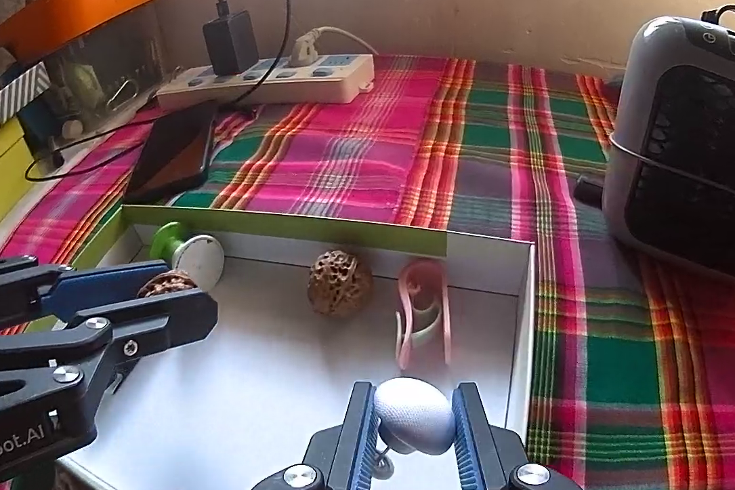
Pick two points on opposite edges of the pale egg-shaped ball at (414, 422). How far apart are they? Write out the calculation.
True span ≈ 2.0 cm
Edges: (414, 378), (414, 451)
Span in the image = 451 - 378 = 73 px
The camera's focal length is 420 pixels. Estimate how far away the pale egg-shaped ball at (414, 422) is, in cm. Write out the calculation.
Depth = focal length * true span / span in the image = 420 * 2.0 / 73 = 11.5 cm
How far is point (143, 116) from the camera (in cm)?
40.5
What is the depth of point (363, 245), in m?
0.19
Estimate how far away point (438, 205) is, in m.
0.25
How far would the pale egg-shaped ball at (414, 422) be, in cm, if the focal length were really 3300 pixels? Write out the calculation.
Depth = focal length * true span / span in the image = 3300 * 2.0 / 73 = 90.4 cm
